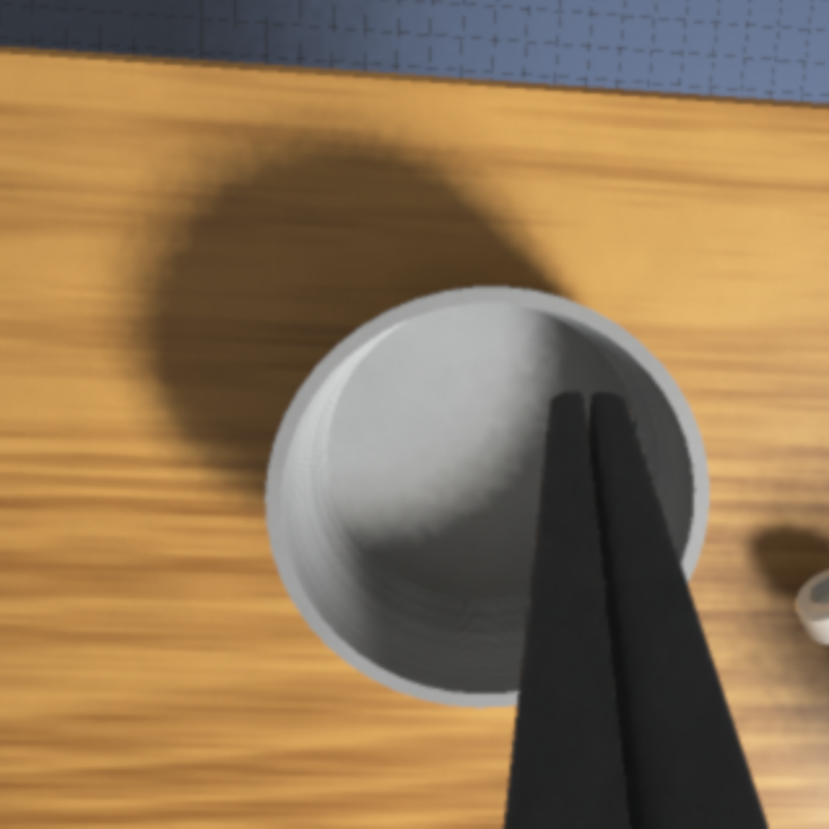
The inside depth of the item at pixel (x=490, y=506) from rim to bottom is 0.043 meters.
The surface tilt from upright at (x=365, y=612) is 9 deg.
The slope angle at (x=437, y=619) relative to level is 80 deg.
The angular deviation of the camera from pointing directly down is 16 deg.
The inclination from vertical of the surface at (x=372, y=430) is 90 deg.
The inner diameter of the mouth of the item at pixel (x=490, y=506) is 0.109 meters.
